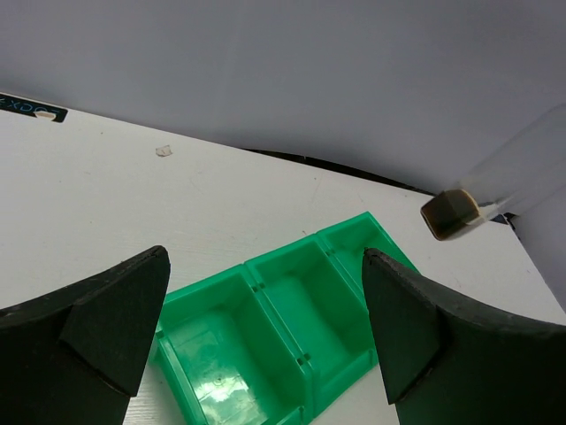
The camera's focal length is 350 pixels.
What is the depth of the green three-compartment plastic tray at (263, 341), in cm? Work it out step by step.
Physical span: about 17.9 cm
Edge pixels: (261, 256), (324, 408)
Span in pixels = sqrt((324 - 261)^2 + (408 - 256)^2) = 165 px
Depth = focal length * physical span / span in pixels = 350 * 17.9 / 165 = 38.0 cm
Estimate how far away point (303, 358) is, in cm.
35.7
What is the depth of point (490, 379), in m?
0.061
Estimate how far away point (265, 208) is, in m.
0.576
